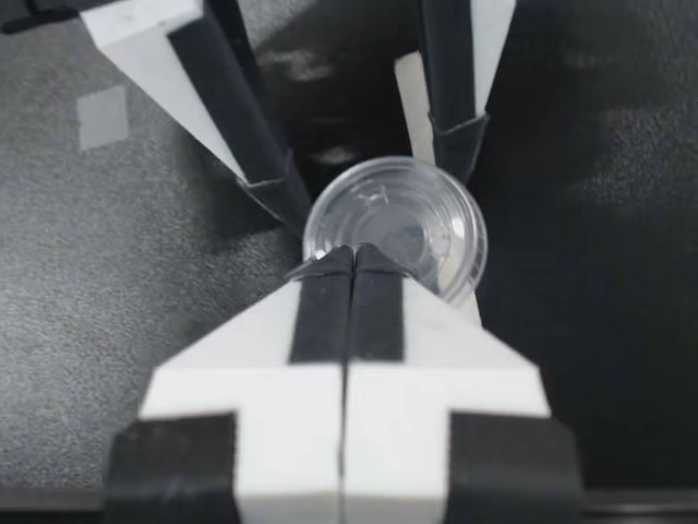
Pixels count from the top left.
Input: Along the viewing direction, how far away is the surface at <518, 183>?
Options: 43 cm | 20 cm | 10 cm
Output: 20 cm
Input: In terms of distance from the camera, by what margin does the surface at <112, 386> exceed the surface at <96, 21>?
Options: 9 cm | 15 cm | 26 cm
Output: 9 cm
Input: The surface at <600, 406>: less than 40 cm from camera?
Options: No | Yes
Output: Yes
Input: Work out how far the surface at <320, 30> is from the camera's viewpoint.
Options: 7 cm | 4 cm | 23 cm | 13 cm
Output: 23 cm
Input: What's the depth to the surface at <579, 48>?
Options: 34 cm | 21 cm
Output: 21 cm
